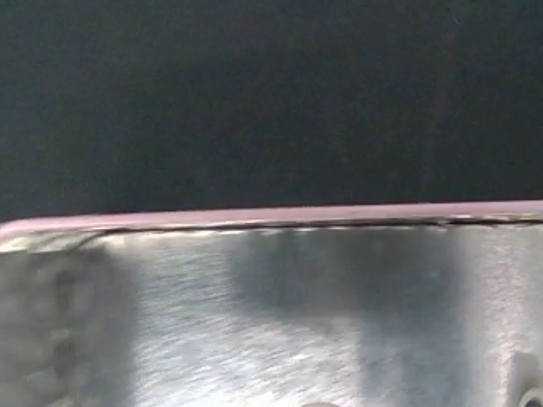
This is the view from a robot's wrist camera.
depth of pixel (156, 305) - 6.0 inches
direct distance pixel (301, 321)–pixel (95, 260) - 2.1 inches
estimated depth of pixel (490, 178) - 5.8 inches
